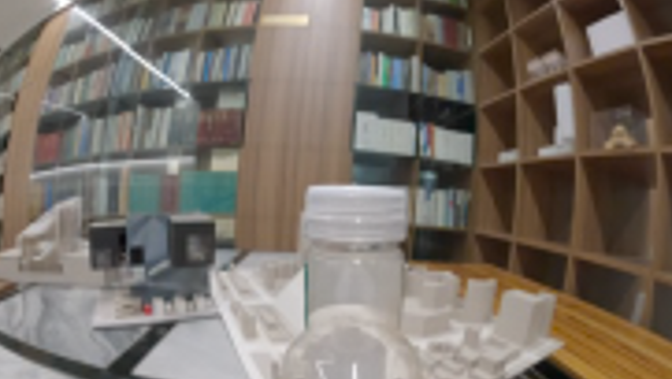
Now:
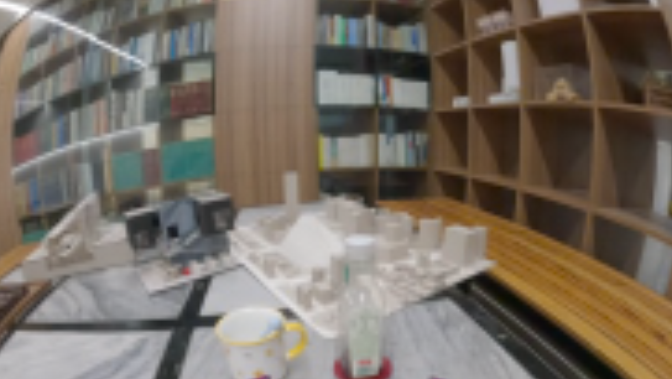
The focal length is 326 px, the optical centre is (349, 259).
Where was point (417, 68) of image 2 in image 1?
[462, 120]
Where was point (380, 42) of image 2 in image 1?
[425, 87]
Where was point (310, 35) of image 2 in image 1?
[351, 72]
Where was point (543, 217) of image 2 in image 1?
[593, 287]
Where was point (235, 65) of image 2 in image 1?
[269, 96]
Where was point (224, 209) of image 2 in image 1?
[205, 236]
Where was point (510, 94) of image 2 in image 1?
[563, 145]
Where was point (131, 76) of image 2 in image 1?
[161, 94]
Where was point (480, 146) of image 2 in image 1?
[528, 206]
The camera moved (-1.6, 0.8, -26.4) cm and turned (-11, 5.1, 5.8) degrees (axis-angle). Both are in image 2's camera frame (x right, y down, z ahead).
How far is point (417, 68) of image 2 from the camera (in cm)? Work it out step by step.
Match in image 1: (462, 120)
Lens distortion: too large to triangulate
Depth by eye ≈ 265.1 cm
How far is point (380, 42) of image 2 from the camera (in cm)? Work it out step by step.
Match in image 1: (425, 87)
Lens distortion: too large to triangulate
Depth by eye ≈ 215.7 cm
